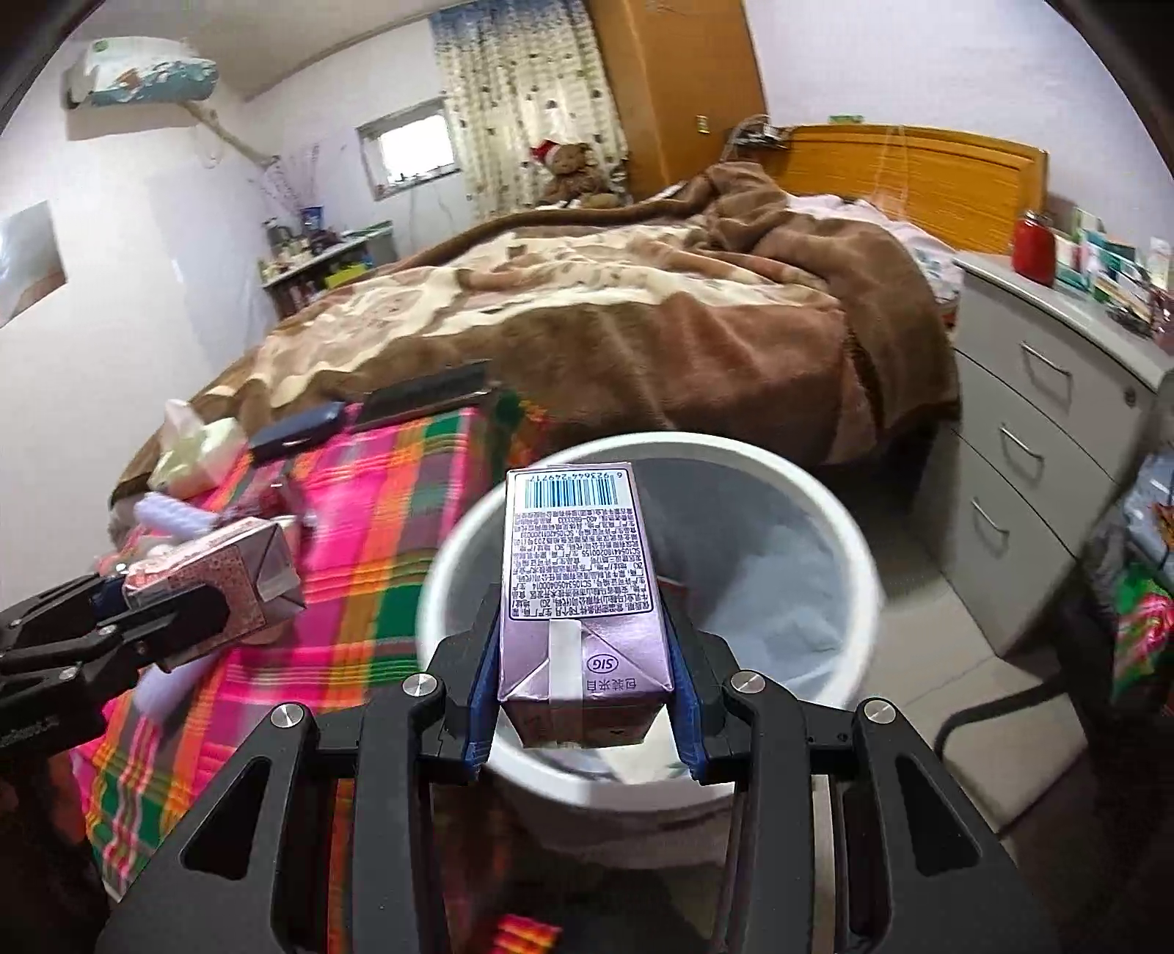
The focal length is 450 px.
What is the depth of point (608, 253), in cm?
105.5
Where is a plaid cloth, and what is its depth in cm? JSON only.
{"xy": [389, 492], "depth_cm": 33.7}
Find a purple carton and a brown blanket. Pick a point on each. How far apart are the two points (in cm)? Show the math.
Purple carton: at (585, 647), depth: about 9.2 cm
Brown blanket: at (711, 310), depth: about 60.9 cm
Offset across the image: about 35.5 cm
Depth offset = 60.9 - 9.2 = 51.7 cm
Total distance = sqrt(offset across the image^2 + depth offset^2) = sqrt(35.5^2 + 51.7^2) = 62.7 cm
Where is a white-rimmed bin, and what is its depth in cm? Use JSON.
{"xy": [772, 564], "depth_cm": 27.8}
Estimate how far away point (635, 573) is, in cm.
10.5
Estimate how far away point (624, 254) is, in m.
1.049
